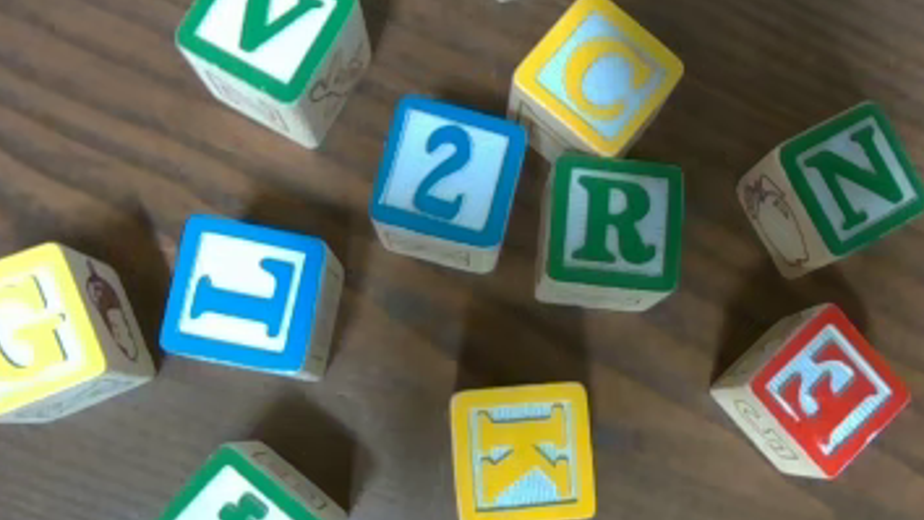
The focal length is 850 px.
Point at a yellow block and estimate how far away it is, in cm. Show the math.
Pixel: (518, 424)
Opposite edges: (456, 461), (591, 451)
Size in the image = √((591 - 456)² + (461 - 451)²) = 135 px
Physical size ≈ 3.0 cm
Distance from the camera = focal length × physical size / size in the image = 850 × 3.0 / 135 = 18.9 cm
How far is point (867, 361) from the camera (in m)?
0.196
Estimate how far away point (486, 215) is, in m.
0.188
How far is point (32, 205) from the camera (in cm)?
20.5
